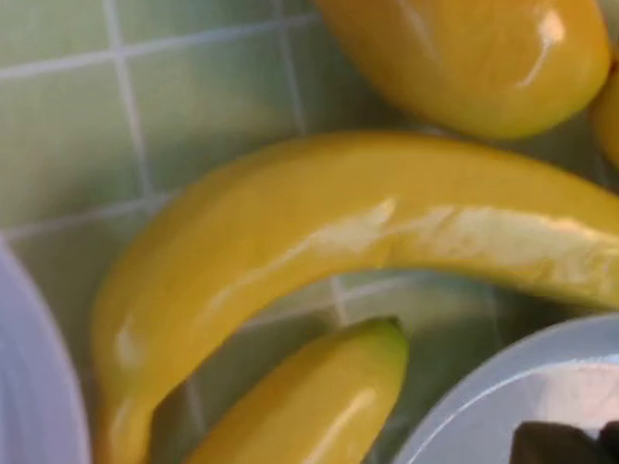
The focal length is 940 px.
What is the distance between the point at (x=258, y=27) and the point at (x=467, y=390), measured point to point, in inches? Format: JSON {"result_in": 5}
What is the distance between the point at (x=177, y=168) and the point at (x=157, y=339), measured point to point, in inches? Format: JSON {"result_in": 2}
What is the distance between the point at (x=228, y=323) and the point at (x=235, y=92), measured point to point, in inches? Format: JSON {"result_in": 3}
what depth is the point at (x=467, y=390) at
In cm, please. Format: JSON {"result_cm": 27}
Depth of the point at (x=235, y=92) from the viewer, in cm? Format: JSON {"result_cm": 26}
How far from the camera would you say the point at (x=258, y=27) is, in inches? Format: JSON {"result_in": 11}
